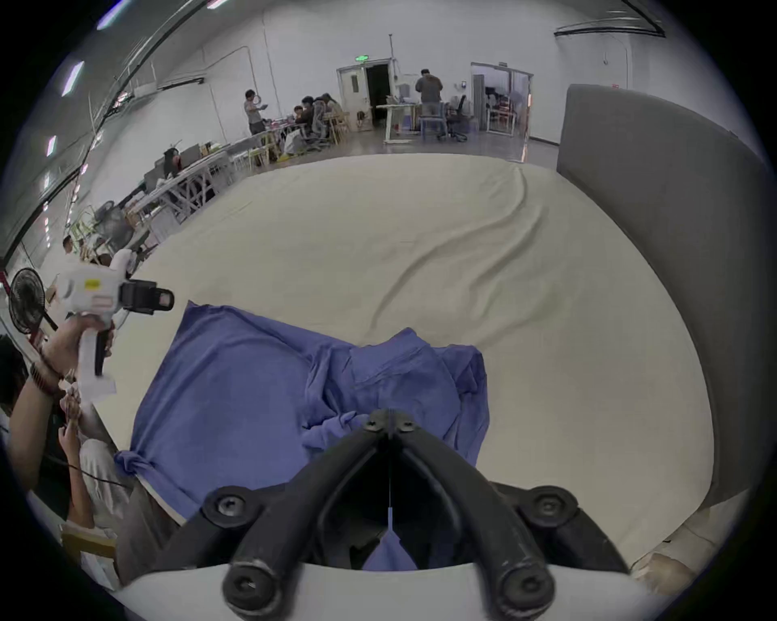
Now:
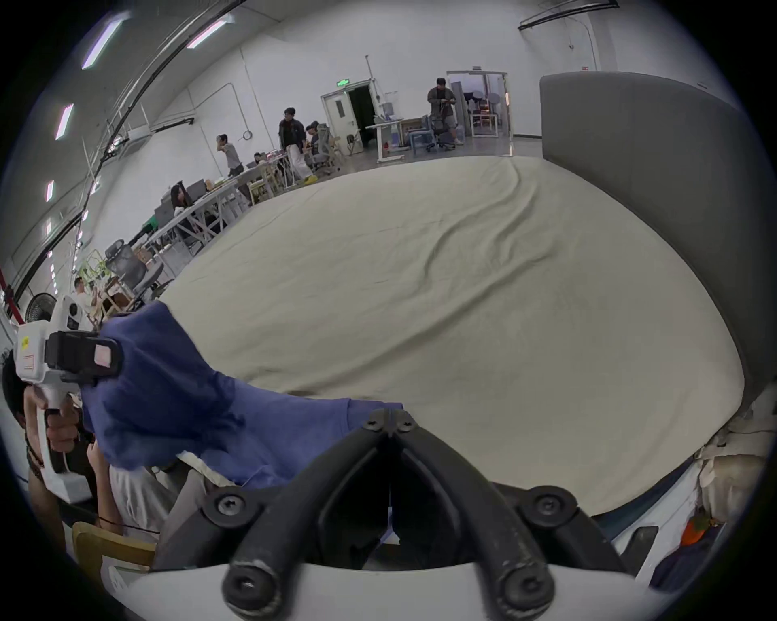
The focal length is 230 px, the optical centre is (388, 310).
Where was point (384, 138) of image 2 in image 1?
[394, 120]
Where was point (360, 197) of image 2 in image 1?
[340, 191]
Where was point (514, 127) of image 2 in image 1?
[531, 129]
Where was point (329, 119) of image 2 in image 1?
[341, 93]
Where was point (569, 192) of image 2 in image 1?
[580, 221]
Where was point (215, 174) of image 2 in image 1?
[218, 137]
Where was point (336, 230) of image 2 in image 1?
[300, 234]
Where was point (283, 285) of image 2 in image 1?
[231, 299]
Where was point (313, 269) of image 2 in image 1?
[262, 285]
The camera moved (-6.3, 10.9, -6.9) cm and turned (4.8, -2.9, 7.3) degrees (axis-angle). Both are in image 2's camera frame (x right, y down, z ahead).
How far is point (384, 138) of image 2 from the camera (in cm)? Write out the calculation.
In image 1: (394, 120)
Lens distortion: too large to triangulate
Depth by eye ≈ 355.1 cm
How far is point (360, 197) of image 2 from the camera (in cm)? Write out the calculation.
In image 1: (340, 191)
Lens distortion: too large to triangulate
Depth by eye ≈ 79.8 cm
